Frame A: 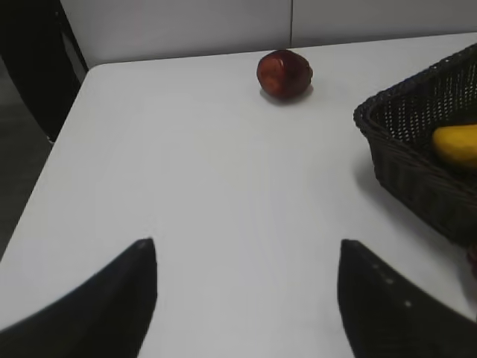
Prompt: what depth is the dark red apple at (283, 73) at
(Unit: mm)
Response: It's roughly 544mm from the lens.

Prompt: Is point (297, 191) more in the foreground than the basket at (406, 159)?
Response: nope

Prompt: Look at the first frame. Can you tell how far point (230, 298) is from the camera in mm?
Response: The depth is 373mm.

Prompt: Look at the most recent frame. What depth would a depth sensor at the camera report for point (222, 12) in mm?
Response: I'd estimate 662mm.

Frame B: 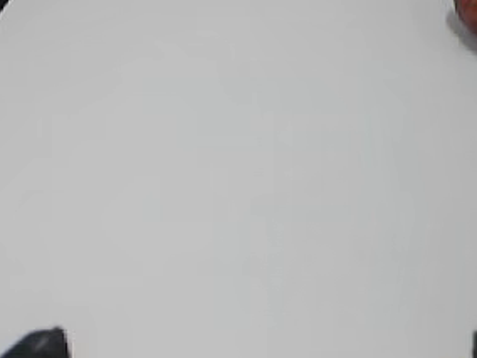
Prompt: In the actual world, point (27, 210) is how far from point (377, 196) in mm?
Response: ~202mm

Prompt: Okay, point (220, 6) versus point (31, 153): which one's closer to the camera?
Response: Pretty sure it's point (31, 153).

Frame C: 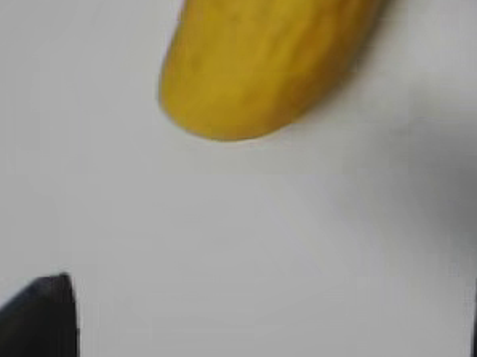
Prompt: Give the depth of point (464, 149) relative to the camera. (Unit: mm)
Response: It's roughly 272mm from the lens.

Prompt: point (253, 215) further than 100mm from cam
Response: yep

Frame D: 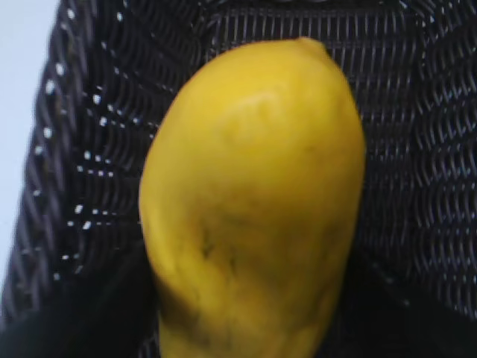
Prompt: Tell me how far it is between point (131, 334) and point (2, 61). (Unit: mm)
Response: roughly 264mm

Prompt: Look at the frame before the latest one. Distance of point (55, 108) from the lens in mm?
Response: Point (55, 108) sits about 313mm away.

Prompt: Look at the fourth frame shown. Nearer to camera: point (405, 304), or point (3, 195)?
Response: Point (405, 304), I think.

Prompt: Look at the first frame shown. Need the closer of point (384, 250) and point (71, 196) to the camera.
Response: The nearer one is point (384, 250).

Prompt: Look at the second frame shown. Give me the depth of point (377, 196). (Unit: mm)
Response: That's 476mm.

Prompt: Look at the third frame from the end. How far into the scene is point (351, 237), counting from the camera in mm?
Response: Maybe 455mm.

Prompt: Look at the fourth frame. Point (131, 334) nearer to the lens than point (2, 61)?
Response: yep

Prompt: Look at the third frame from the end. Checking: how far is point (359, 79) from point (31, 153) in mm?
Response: About 216mm, straight-line.

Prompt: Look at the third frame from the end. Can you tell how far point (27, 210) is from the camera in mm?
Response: The depth is 478mm.

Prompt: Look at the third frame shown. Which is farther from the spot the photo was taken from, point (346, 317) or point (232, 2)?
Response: Point (346, 317) is further away.

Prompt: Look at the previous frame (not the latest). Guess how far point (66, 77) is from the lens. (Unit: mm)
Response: Around 309mm.

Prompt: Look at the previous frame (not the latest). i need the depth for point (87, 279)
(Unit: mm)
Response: Point (87, 279) sits about 322mm away.

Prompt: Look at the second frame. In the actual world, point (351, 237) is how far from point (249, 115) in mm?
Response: 114mm

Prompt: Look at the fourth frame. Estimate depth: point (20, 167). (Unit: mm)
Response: 262mm.

